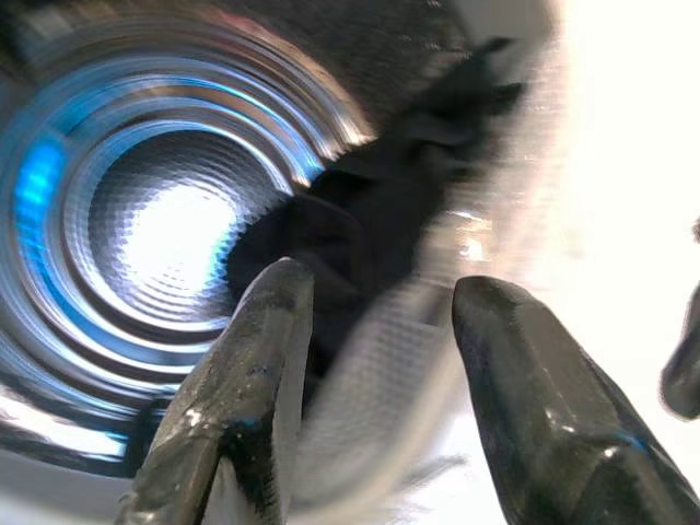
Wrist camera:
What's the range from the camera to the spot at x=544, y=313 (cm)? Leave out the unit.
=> 7.4
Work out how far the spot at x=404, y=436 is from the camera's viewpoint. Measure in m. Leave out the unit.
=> 0.234
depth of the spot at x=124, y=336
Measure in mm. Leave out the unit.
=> 578
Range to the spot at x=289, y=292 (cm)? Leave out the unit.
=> 7.8
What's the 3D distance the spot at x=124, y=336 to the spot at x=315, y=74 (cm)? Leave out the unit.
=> 44.6
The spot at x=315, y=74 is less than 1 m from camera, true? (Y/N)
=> Y.
